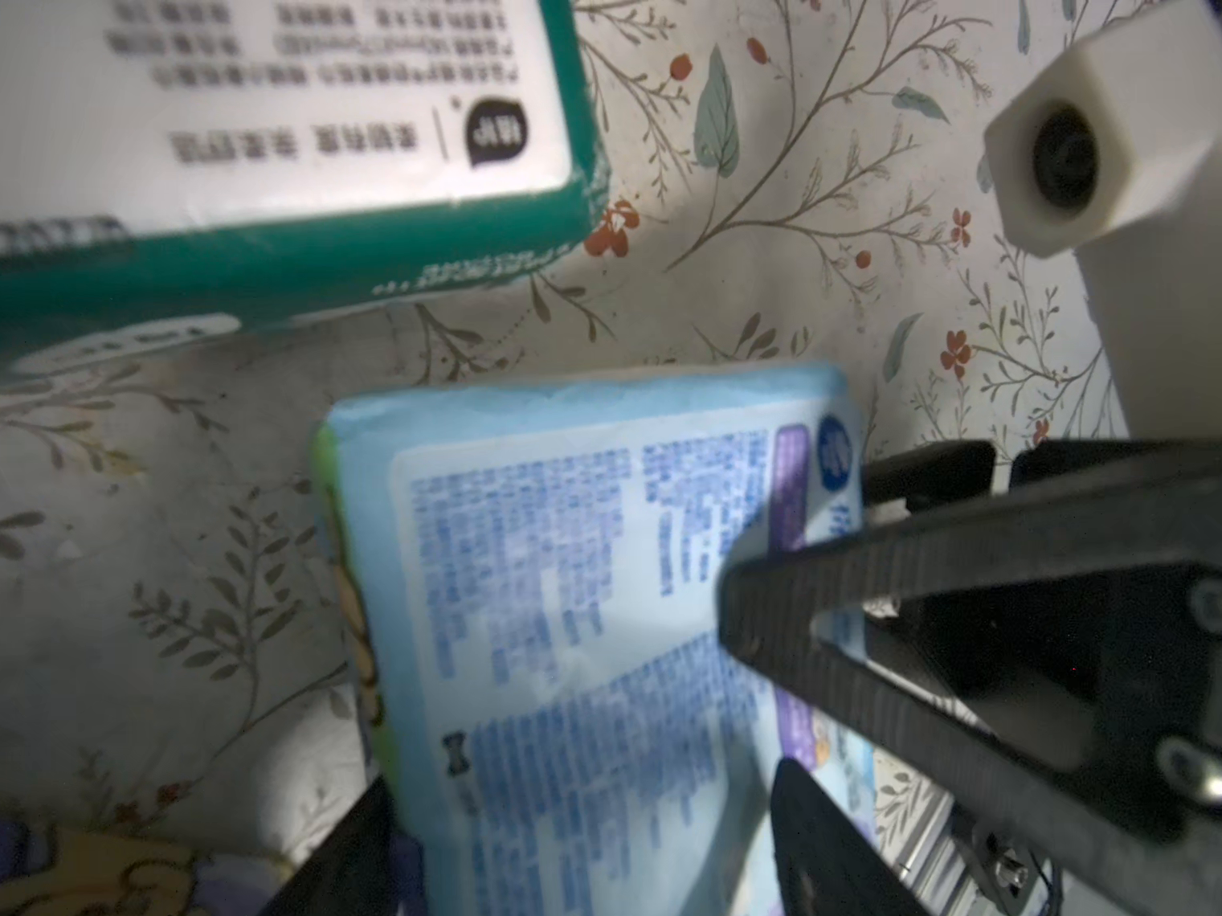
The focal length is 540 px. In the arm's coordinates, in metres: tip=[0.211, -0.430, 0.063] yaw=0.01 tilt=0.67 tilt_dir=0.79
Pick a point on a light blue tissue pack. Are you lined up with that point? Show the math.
Light blue tissue pack: at (545, 517)
Where the gripper would land if lowered vertically: (590, 787)
Gap right in the picture ≈ -0.016 m
Gap up in the picture ≈ 0.046 m
Picture right, in the arm's axes = (cos(yaw), sin(yaw)) = (cos(0.01), sin(0.01)) = (1.000, 0.010)
Picture up, in the arm's axes = (-sin(yaw), cos(yaw)) = (-0.010, 1.000)
Move = gap right * picture right + gap up * picture up = -0.016 * (1.000, 0.010) + 0.046 * (-0.010, 1.000) = (-0.016, 0.046) m
Goal = tip + move = (0.211, -0.430) + (-0.016, 0.046) = (0.195, -0.384) m
Distance to move = sqrt((-0.016)^2 + 0.046^2) = 0.049 m
Lined up (within 0.02 m)? 0.049 >= 0.02, so no
